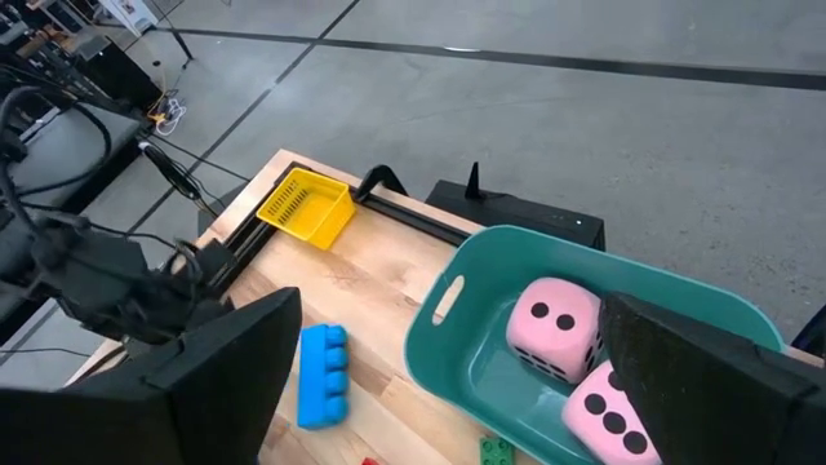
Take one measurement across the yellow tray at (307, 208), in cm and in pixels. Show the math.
Physical size ≈ 12.1 cm
Edge pixels: (293, 235), (323, 175)
Size in the image = √((323 − 293)² + (235 − 175)²) = 67 px
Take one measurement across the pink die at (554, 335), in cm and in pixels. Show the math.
Physical size ≈ 9.4 cm
Edge pixels: (539, 369), (577, 285)
Size in the image = √((577 − 539)² + (369 − 285)²) = 92 px
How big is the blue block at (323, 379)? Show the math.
Physical size ≈ 13.0 cm
Edge pixels: (322, 428), (326, 325)
Size in the image = √((326 − 322)² + (428 − 325)²) = 103 px
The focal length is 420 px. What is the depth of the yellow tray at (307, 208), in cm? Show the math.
Depth = focal length × physical size ÷ size in the image = 420 × 12.1 ÷ 67 = 75.9 cm
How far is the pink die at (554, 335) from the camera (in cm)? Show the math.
Depth = focal length × physical size ÷ size in the image = 420 × 9.4 ÷ 92 = 42.9 cm
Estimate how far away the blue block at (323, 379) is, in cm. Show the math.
Depth = focal length × physical size ÷ size in the image = 420 × 13.0 ÷ 103 = 53.0 cm
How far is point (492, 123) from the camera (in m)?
2.012
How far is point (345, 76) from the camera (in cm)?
278.1
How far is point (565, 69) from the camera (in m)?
2.032
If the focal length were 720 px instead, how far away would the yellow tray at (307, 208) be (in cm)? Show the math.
Depth = focal length × physical size ÷ size in the image = 720 × 12.1 ÷ 67 = 130.0 cm
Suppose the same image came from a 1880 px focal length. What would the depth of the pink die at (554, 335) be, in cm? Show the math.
Depth = focal length × physical size ÷ size in the image = 1880 × 9.4 ÷ 92 = 192.1 cm
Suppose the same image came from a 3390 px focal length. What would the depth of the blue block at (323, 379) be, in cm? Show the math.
Depth = focal length × physical size ÷ size in the image = 3390 × 13.0 ÷ 103 = 427.9 cm
